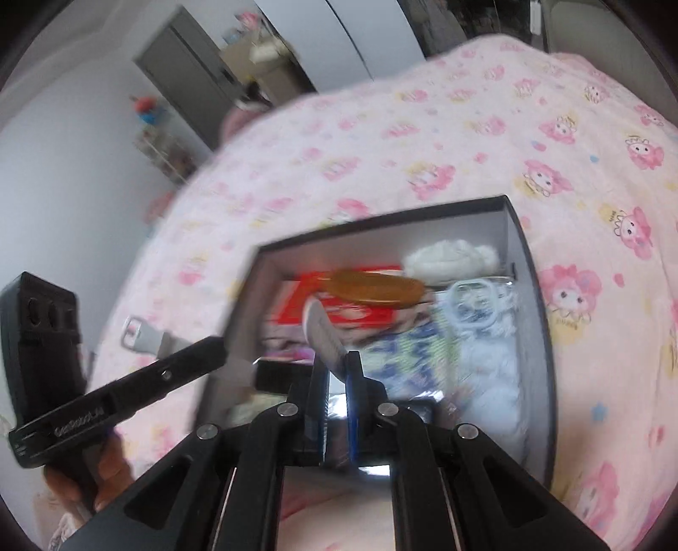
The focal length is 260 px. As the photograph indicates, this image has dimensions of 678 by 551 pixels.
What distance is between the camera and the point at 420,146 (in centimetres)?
43.5

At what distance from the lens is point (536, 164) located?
11.11 inches

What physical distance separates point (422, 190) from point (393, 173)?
3.04 inches

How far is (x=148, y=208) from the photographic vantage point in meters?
1.830

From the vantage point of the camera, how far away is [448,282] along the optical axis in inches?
9.16

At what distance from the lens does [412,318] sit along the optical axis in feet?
0.803

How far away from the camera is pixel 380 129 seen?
1.749 ft

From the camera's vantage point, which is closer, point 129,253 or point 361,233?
point 361,233

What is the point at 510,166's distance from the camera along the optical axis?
30.8cm

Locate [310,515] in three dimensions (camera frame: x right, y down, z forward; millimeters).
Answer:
(-24, 219, 185)

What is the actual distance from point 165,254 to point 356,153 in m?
0.655

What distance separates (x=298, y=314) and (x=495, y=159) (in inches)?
15.25

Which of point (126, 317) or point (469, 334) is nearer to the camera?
point (469, 334)

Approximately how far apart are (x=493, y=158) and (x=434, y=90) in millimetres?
418

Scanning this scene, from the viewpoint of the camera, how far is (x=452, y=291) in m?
0.233

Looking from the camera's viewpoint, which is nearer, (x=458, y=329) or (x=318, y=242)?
(x=458, y=329)

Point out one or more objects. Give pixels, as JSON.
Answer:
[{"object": "grey strip", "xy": [317, 331]}, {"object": "rectangular window", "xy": [140, 333]}]

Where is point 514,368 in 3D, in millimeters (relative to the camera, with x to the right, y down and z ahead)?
(143, 62, 167)
